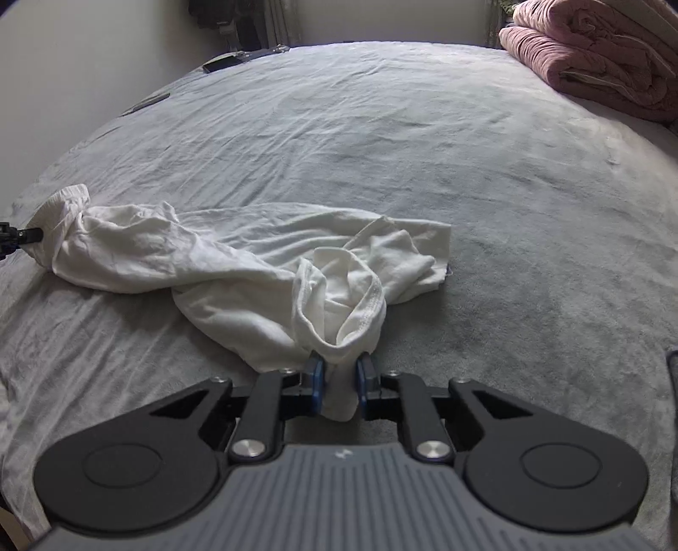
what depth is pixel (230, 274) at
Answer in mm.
Close to 175 millimeters.
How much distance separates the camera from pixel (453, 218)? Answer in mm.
That's 254 millimeters.
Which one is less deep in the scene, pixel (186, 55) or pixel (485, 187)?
Pixel (485, 187) is closer to the camera.
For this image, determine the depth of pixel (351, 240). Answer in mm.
204 millimeters from the camera.
